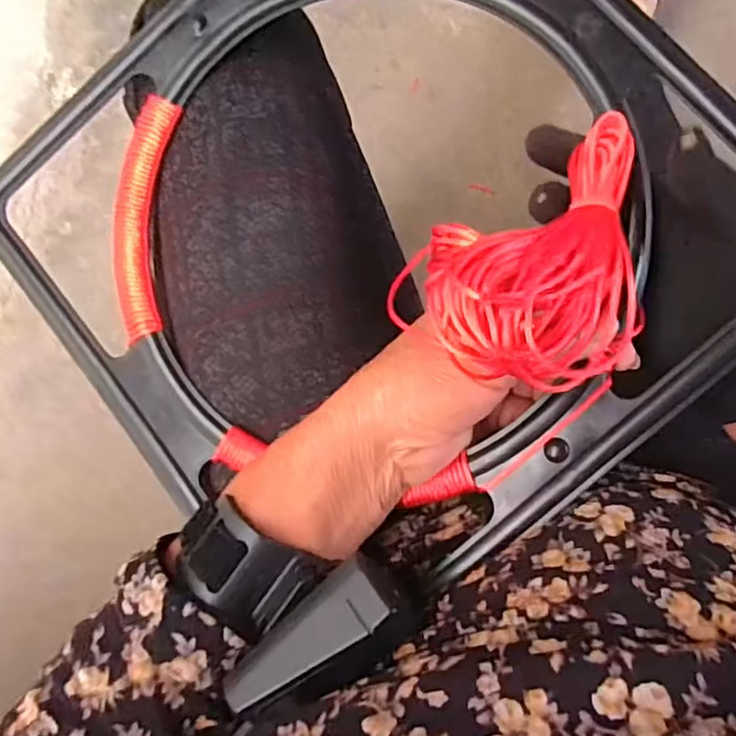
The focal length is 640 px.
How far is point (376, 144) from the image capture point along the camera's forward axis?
36.81 inches

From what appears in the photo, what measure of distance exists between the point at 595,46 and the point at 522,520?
22.5 cm

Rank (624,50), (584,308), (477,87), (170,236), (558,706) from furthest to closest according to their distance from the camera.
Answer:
1. (477,87)
2. (170,236)
3. (624,50)
4. (584,308)
5. (558,706)

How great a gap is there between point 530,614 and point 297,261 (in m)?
0.20

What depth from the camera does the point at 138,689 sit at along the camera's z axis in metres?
0.26

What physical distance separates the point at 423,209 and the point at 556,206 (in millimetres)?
661

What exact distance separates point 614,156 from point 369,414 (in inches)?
5.84

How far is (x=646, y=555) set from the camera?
234mm

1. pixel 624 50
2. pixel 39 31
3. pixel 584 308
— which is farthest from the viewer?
pixel 39 31

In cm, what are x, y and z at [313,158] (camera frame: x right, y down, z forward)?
(-2.7, -11.4, 35.6)

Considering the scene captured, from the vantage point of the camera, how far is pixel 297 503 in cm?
26.2

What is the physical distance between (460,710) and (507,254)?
15.5 centimetres

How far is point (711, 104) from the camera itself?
26.9 centimetres

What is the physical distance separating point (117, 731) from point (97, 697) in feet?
0.05

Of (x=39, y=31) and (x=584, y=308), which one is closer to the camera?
(x=584, y=308)

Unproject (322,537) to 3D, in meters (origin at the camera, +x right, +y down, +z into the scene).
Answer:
(-0.016, 0.070, 0.271)

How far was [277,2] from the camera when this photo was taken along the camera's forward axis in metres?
0.34

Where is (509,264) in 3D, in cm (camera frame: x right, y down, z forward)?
(5.5, -3.9, 23.5)

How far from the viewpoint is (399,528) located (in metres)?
0.31

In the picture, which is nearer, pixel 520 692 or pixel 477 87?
pixel 520 692

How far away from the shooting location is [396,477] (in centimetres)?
27.7

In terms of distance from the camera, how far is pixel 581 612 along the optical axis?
0.21 meters

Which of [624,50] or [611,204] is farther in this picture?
[624,50]
